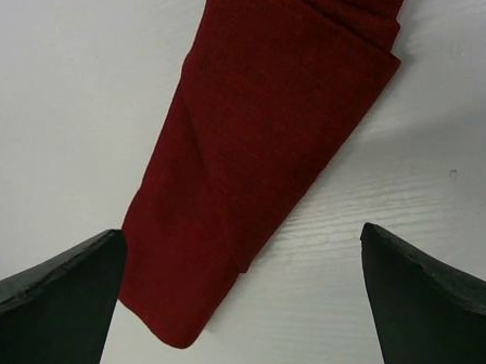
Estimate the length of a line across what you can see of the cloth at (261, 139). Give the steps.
Real size ≈ 9.1 cm
Opposite edges: (170, 109), (327, 162)
Size in pixels = √((327 − 170)² + (162 − 109)²) = 166 px
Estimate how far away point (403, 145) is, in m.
0.209
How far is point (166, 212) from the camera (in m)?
0.265
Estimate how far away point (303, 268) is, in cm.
25.7
